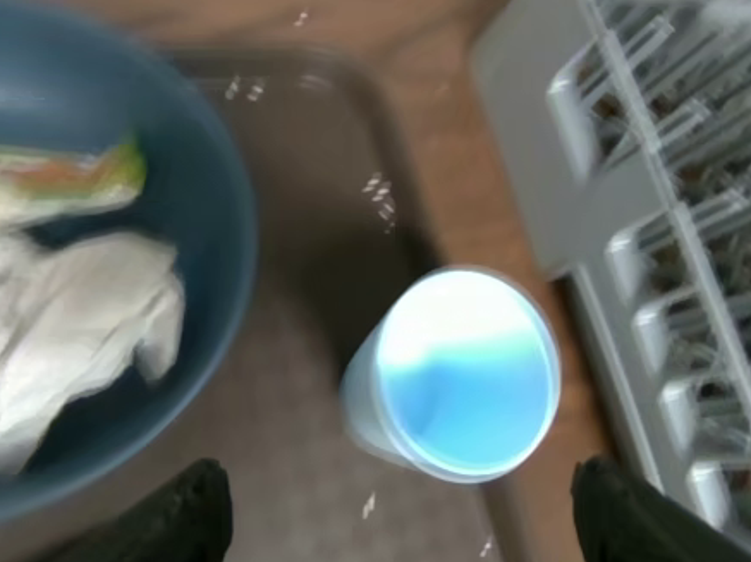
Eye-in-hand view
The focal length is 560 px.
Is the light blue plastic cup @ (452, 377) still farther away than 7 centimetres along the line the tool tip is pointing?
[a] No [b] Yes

b

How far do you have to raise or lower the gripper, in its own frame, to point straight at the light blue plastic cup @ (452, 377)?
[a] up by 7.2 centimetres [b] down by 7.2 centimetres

b

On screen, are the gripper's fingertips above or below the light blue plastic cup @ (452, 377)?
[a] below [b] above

a

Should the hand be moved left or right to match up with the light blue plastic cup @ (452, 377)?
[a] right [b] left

a

